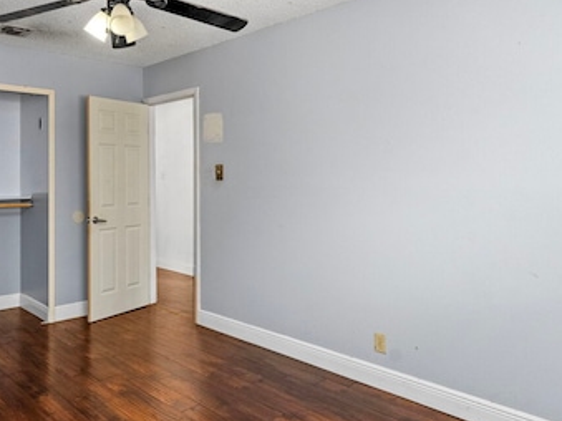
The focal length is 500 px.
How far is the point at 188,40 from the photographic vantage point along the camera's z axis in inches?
157

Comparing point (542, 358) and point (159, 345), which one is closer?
point (542, 358)

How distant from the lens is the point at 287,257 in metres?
3.78

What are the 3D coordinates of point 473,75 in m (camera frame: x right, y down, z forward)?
(0.99, -0.73, 2.90)

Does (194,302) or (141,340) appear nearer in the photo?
(141,340)

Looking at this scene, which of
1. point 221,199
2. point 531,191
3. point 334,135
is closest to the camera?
point 531,191

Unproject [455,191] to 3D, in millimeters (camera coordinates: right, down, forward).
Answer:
(925, -111, 3003)

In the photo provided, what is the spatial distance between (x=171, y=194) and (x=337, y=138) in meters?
4.12

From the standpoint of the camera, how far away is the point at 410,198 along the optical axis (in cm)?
317

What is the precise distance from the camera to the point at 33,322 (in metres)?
4.19

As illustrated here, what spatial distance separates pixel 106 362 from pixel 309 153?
207 cm

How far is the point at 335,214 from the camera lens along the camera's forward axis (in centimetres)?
351

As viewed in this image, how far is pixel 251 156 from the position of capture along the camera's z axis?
3.97 meters

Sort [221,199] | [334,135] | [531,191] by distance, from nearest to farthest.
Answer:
[531,191]
[334,135]
[221,199]

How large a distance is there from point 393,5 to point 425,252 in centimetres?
149

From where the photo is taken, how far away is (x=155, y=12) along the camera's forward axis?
3235 millimetres

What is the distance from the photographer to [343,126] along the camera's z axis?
3.43 metres

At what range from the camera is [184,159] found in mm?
6897

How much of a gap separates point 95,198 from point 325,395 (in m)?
2.50

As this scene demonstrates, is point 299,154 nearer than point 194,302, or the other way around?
point 299,154

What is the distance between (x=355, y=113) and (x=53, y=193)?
2.65 meters

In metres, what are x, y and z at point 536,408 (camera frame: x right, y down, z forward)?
(1.21, 0.97, 2.79)

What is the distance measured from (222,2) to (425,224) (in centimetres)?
186
